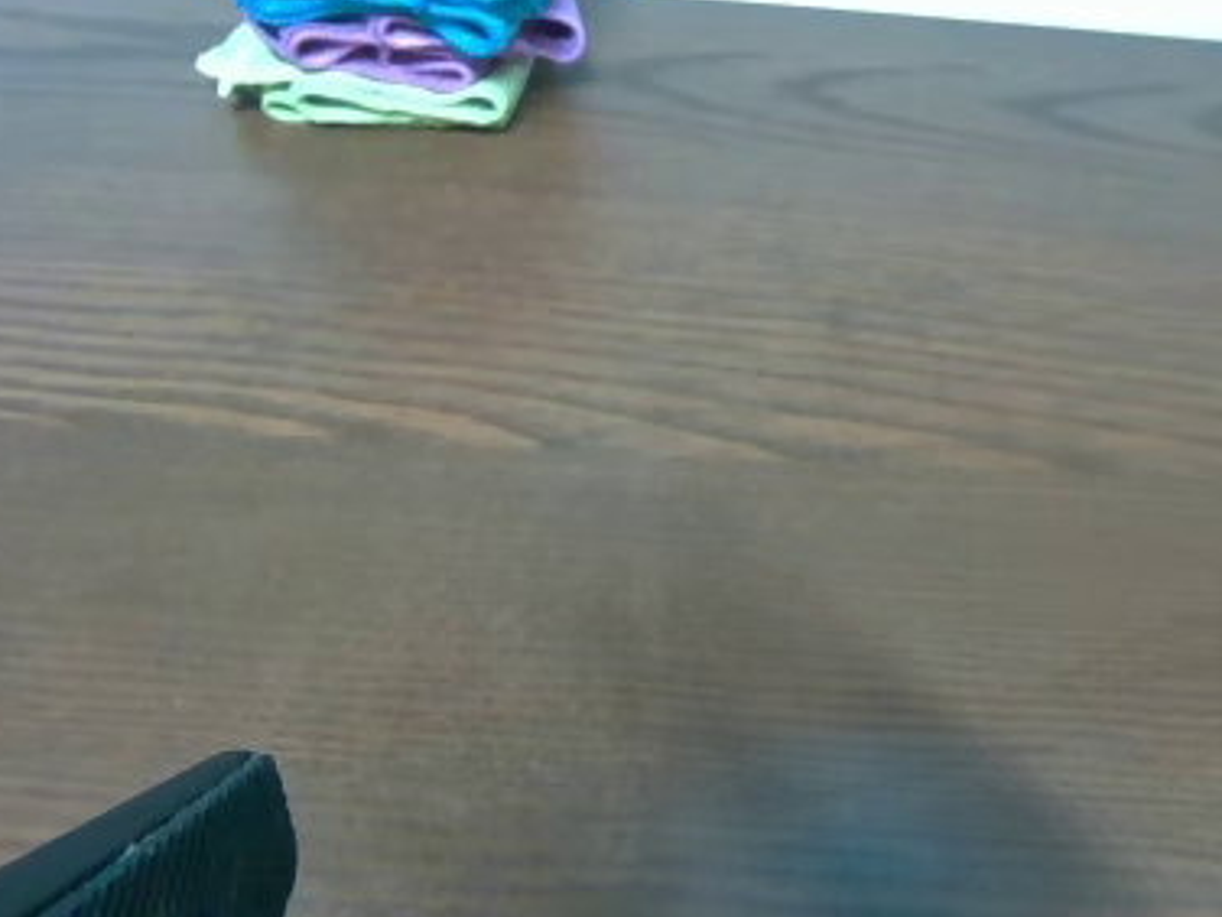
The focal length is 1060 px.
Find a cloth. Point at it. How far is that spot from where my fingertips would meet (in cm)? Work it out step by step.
Where the fingertips would meet: at (754, 811), depth ~ 9.5 cm
Cloth: at (342, 99), depth ~ 43.7 cm
Forward = object depth - fingertip depth = 43.7 - 9.5 = 34.2 cm
Right of the fingertips ~ -17.5 cm
Down from the fingertips ~ -17.4 cm
Total distance = sqrt(forward**2 + right**2 + down**2) = sqrt(34.2**2 + (-17.5)**2 + (-17.4)**2) = 42.2 cm
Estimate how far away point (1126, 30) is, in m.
0.604
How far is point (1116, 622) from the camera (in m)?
0.290
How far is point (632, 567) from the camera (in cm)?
29.0
